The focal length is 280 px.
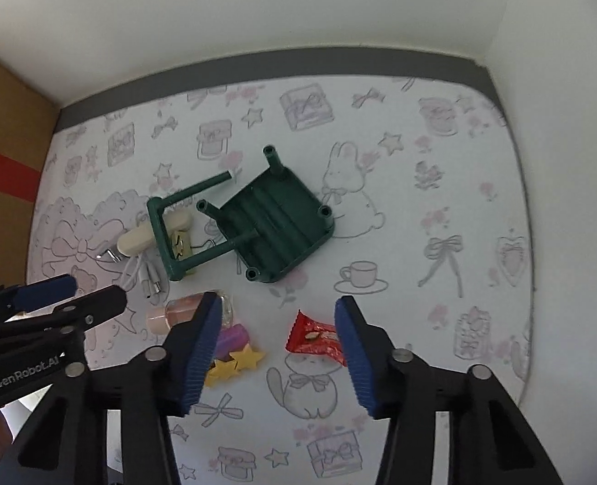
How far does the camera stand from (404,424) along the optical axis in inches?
2.13

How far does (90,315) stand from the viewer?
0.112m

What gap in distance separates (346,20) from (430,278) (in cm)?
21.7

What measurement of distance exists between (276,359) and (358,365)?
103mm

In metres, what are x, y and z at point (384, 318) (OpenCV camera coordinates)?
(0.057, 0.049, 0.173)

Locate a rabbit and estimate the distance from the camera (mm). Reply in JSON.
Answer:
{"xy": [347, 187], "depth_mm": 189}

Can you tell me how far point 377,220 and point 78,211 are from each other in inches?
10.90

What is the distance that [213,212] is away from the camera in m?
0.183

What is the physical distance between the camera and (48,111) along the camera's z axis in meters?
0.232

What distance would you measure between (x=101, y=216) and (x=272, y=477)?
0.270 metres

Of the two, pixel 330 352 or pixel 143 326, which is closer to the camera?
pixel 330 352

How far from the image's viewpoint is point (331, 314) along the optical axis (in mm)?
178

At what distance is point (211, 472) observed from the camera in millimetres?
167

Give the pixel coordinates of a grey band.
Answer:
(275,73)

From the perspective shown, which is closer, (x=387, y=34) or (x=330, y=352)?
(x=330, y=352)

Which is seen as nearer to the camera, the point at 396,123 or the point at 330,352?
the point at 330,352

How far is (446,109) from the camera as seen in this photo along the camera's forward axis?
0.189 meters

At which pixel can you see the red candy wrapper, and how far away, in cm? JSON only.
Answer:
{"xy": [314, 337], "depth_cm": 16.2}

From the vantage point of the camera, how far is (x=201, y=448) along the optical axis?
0.171 m

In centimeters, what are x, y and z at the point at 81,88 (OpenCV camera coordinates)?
(-26.6, -19.5, 23.4)
